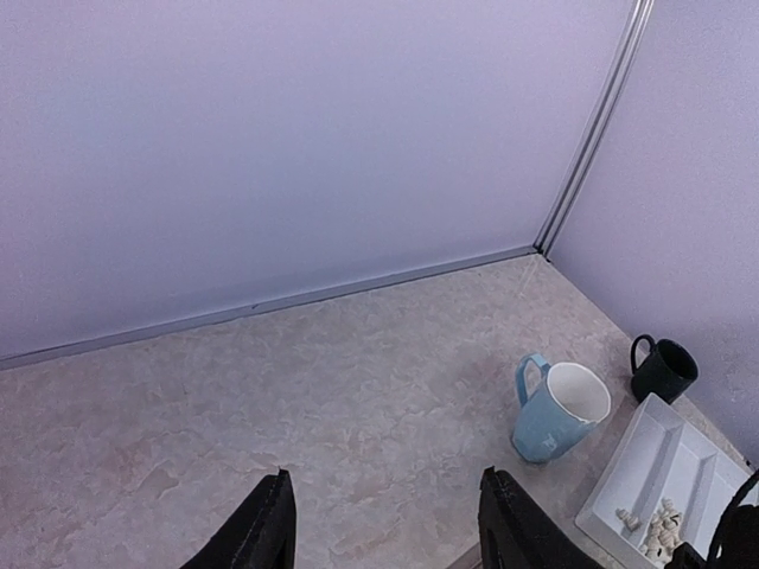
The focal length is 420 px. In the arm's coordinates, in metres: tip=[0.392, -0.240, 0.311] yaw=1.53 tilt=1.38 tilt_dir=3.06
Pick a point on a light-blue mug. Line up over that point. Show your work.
Light-blue mug: pixel (567, 421)
Where the gripper would land: below the picture
Gap right in the picture ≈ 0.235 m
Gap up in the picture ≈ 0.174 m
Picture right, in the arm's axes = (cos(yaw), sin(yaw)) = (cos(1.53), sin(1.53)) = (0.041, 0.999)
Picture up, in the arm's axes = (-sin(yaw), cos(yaw)) = (-0.999, 0.041)
Move = gap right · picture right + gap up · picture up = 0.235 · (0.041, 0.999) + 0.174 · (-0.999, 0.041) = (-0.164, 0.242) m
New position = tip + move = (0.392, -0.240) + (-0.164, 0.242) = (0.228, 0.002) m
Distance to move = √((-0.164)² + 0.242²) = 0.292 m
Lined up before moving (within 0.02 m)? 0.292 ≥ 0.02, so no
